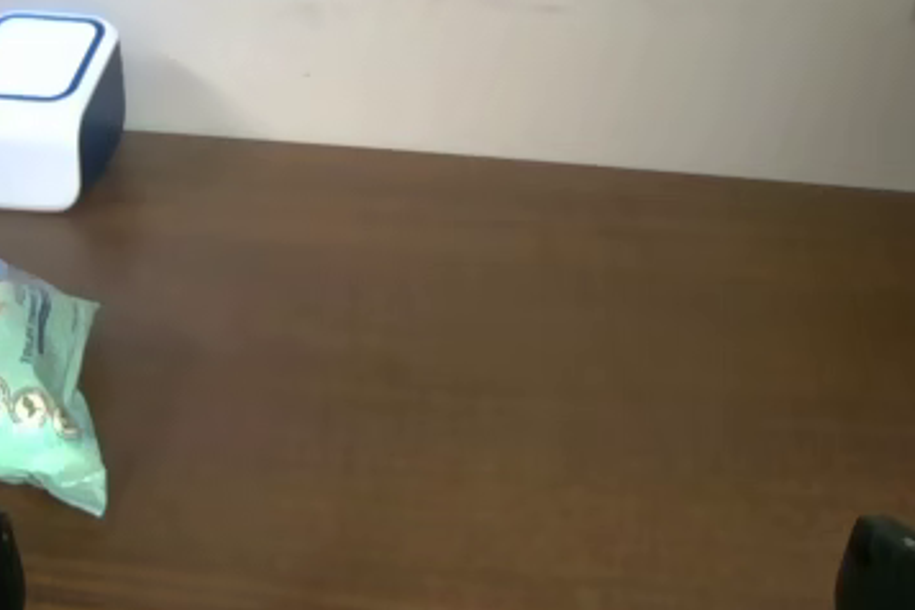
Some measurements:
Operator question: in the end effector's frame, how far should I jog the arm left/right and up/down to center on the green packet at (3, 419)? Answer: Left: 153 millimetres and down: 108 millimetres
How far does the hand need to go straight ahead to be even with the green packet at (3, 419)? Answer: Roughly 173 millimetres
